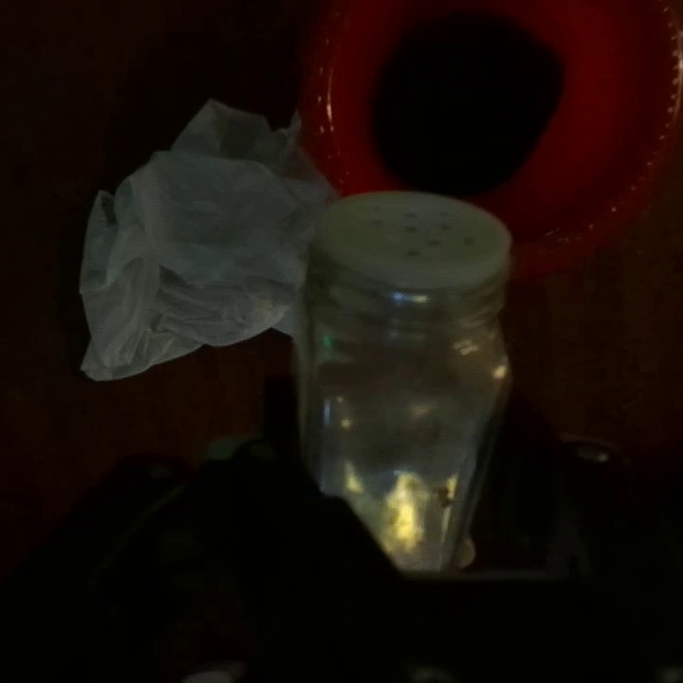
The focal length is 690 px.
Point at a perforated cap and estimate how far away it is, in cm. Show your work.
Location: (420, 240)
Edges: (317, 234), (509, 246)
Span in the image = √((509 − 317)² + (246 − 234)²) = 192 px
Actual span ≈ 4.0 cm
Depth = focal length × actual span / span in the image = 690 × 4.0 / 192 = 14.4 cm
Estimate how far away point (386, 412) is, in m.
0.150
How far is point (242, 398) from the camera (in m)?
0.367
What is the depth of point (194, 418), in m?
0.371
